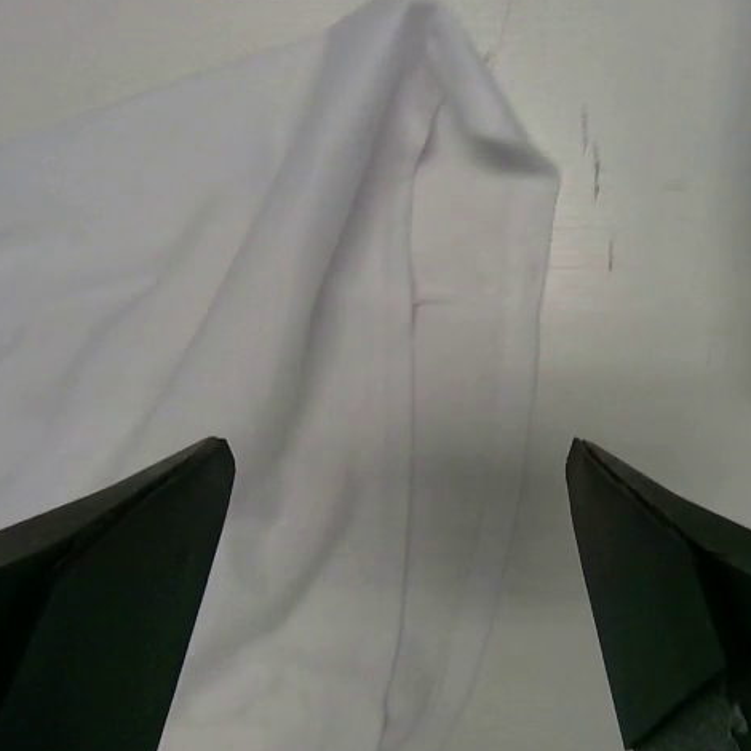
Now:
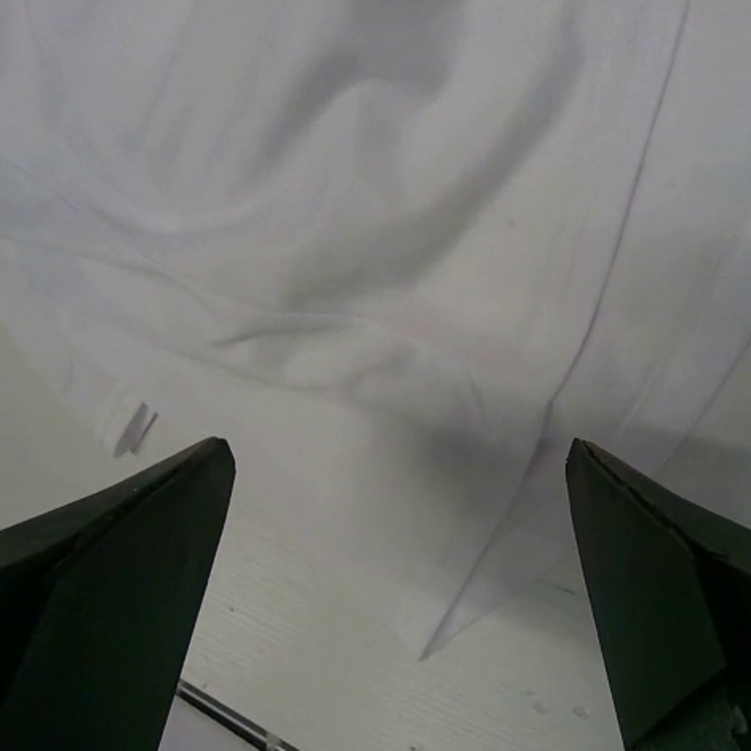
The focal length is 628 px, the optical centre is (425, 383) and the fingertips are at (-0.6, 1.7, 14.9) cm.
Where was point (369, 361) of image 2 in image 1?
[253, 692]
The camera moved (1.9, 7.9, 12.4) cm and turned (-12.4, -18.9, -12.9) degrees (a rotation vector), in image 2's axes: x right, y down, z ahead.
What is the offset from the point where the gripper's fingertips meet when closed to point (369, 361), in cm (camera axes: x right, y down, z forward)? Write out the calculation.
Match in image 1: (253, 692)
Lens distortion: small
Without the rotation = (253, 692) rotated by (12.4, 18.9, 12.9) degrees = (425, 510)
Disparity in y = 510 - 361 = 149 px
Pixels from centre = 510 - 383 = 127 px
Depth = (focal length · move down - pixels from centre · move ahead) / disparity = (628 · 7.9 - 127 · 12.4) / 149 = (4961.2 - 1574.8) / 149 = 3386.4 / 149 = 22.7 cm
Right of the camera = (x - centre x) · depth / focal length = (369 - 425) · 22.7 / 628 = -2.0 cm
Down from the camera = (y - centre y) · depth / focal length = (361 - 383) · 22.7 / 628 = -0.8 cm
Offset = (right, down, depth) - fingertips = (-2.0, -0.8, 22.7) - (-0.6, 1.7, 14.9) = (-1.4, -2.5, 7.8) cm
Would the fingertips close on that exact spot? no
